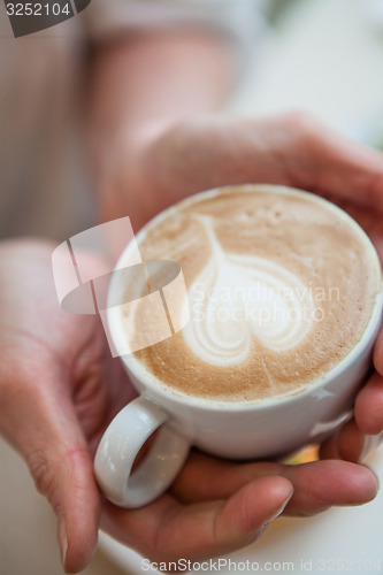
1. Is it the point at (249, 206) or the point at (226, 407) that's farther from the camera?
the point at (249, 206)
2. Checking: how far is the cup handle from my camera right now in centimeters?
approximately 26.1 cm
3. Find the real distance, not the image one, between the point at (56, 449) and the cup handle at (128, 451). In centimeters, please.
approximately 3.5 cm
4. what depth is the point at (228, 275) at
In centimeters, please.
approximately 29.4 cm
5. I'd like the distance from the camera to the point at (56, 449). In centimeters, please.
approximately 28.4 cm
